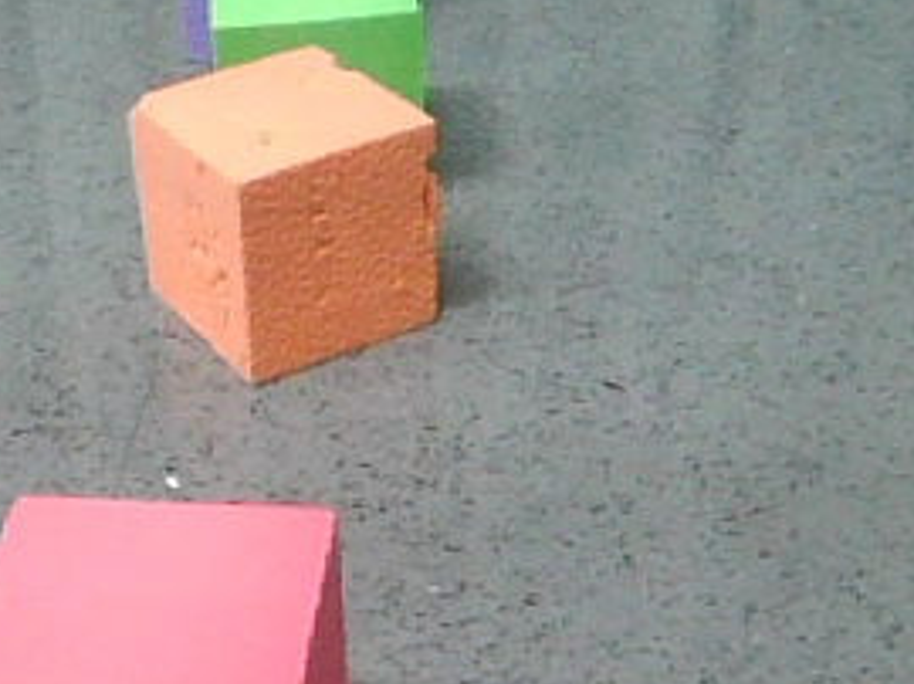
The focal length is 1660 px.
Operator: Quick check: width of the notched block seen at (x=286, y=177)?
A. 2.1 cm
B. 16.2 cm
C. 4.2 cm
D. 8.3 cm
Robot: D. 8.3 cm
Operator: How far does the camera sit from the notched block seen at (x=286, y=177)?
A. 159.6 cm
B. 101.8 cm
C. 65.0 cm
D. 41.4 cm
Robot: D. 41.4 cm
